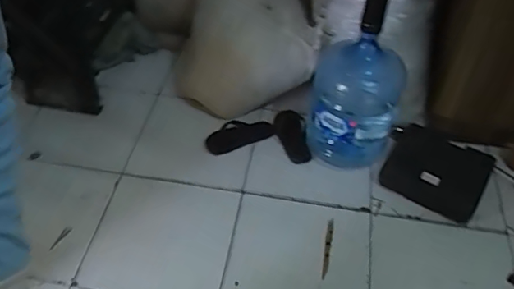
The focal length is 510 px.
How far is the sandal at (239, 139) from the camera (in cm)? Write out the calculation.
Edges: (205, 148), (272, 123)
True size: about 24.4 cm
Apparent size = sqrt((272 - 205)^2 + (148 - 123)^2) = 72 px
Depth = focal length * true size / apparent size = 510 * 24.4 / 72 = 172.8 cm
